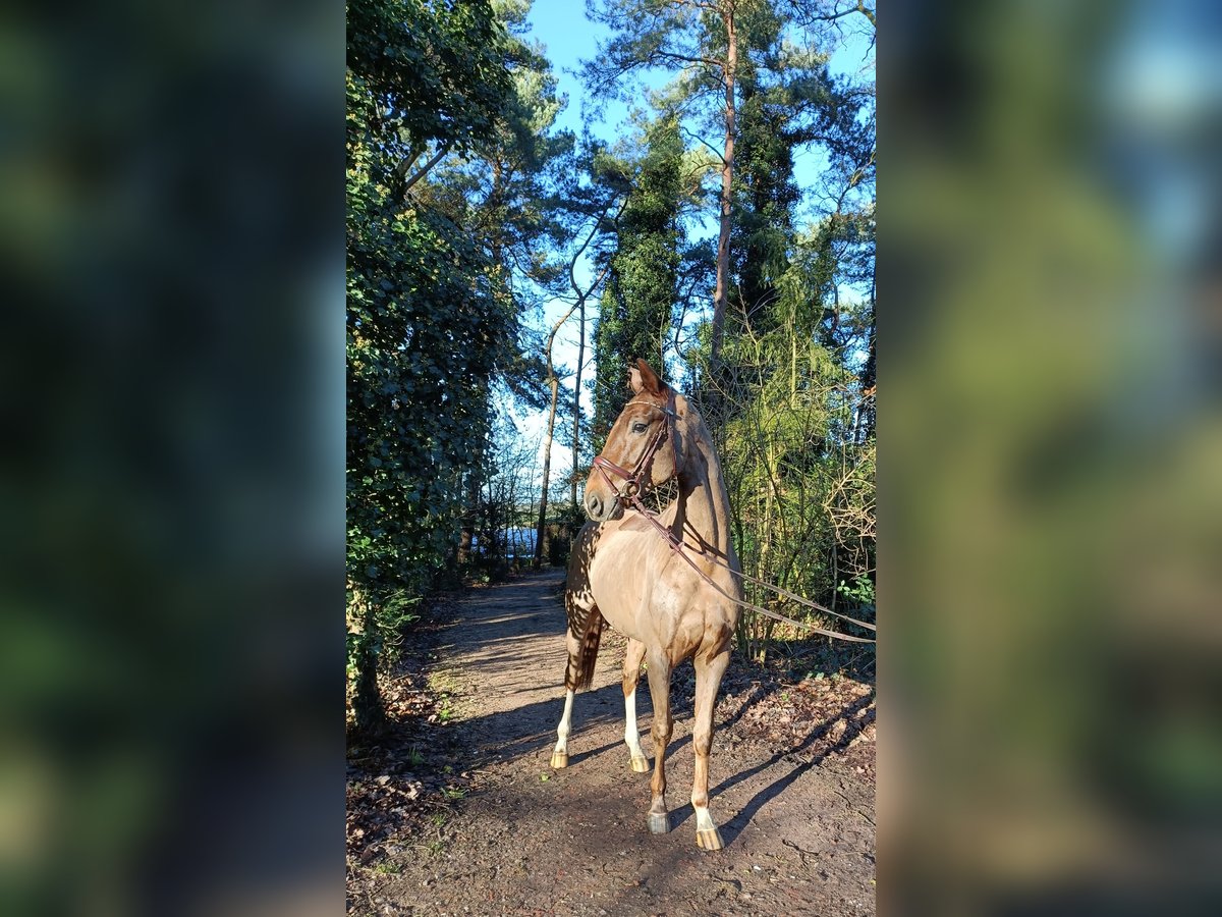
Prompt: Find the distance between the chestnut horse and the camera. Reply in plain English.
Response: The z-distance from the camera to the chestnut horse is 3.36 m.

